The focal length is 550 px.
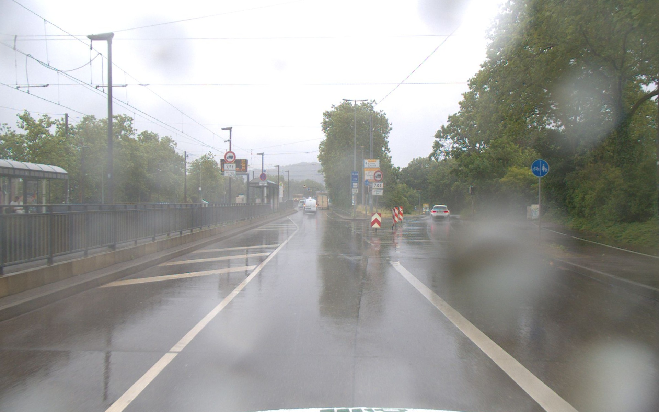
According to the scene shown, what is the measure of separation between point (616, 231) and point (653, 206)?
162 centimetres

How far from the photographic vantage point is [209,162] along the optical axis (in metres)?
28.1

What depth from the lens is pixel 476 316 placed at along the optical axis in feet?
25.0

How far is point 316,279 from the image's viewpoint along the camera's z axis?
95.3 feet

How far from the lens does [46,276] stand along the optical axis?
8875 mm

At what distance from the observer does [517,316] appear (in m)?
7.86

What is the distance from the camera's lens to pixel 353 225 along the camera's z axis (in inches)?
1157

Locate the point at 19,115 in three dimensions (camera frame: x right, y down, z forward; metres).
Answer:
(-33.68, -8.87, 59.19)

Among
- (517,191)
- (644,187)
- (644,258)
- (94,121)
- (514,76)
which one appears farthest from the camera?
(94,121)

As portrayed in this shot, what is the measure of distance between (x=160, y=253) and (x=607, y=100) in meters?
22.8

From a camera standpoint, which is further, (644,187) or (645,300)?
(644,187)

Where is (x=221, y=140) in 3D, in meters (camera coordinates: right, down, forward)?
(-5.76, -3.02, 28.13)

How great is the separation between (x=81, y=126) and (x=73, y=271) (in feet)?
217

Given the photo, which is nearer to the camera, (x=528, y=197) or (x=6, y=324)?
(x=6, y=324)

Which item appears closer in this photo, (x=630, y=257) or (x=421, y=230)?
(x=630, y=257)

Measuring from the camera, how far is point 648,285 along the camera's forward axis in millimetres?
10175

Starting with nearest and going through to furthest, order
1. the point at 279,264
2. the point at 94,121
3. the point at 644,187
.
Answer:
the point at 644,187, the point at 279,264, the point at 94,121

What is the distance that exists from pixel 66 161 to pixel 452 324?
60637 millimetres

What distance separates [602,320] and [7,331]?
7.62 meters

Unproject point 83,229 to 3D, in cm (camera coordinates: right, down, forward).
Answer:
(-480, 50, 1058)

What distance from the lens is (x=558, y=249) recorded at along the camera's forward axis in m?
17.5

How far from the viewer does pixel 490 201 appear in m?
55.9

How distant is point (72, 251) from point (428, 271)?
70.1ft
